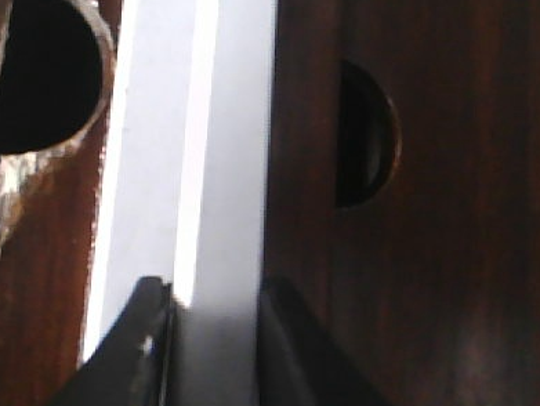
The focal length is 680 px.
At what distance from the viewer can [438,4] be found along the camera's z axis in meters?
0.199

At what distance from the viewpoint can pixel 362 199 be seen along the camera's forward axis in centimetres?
18.8

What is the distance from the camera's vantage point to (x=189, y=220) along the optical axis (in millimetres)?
101

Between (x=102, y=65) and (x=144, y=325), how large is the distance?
7.8cm

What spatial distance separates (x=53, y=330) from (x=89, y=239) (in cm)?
2.0

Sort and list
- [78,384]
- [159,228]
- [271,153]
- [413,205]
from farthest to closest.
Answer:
[413,205]
[271,153]
[159,228]
[78,384]

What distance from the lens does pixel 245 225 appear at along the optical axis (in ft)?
0.335

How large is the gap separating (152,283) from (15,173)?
5.3 cm

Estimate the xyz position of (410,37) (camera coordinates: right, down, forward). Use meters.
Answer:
(0.040, -0.047, 0.195)

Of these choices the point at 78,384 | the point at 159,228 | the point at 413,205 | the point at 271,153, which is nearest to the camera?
the point at 78,384

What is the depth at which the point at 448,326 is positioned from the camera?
18.9 centimetres

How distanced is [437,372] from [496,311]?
0.99 inches

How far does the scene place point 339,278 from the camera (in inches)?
7.00

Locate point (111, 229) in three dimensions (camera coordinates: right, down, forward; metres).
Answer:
(-0.032, 0.005, 0.136)

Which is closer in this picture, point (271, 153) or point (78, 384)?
point (78, 384)

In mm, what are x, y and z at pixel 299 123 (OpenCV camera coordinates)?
(7, -20, 168)

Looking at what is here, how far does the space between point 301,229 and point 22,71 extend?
75 mm

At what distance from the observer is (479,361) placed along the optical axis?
7.56 inches

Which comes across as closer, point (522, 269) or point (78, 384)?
point (78, 384)

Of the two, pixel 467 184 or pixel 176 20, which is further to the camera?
pixel 467 184

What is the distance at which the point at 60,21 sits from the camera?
15.2cm

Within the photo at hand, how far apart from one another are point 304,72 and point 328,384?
0.101 meters

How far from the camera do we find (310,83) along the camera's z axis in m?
0.170
